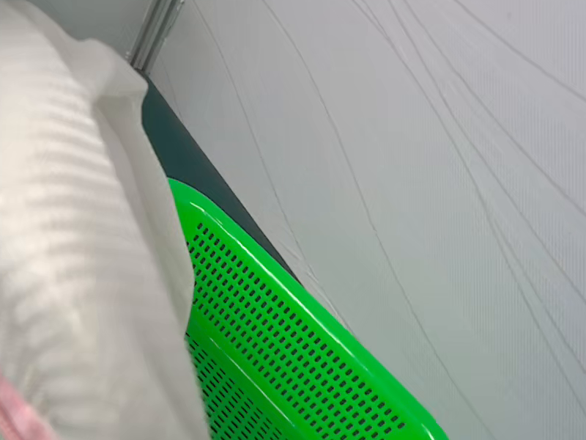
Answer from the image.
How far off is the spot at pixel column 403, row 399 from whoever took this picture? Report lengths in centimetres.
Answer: 46.0 cm.
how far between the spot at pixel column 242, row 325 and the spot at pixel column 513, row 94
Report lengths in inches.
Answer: 12.9 in.
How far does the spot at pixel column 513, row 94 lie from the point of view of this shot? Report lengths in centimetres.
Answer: 52.4 cm.
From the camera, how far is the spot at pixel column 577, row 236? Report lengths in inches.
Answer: 20.5 in.
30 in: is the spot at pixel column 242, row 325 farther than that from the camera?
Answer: No.
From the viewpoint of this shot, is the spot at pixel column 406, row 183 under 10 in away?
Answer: No.
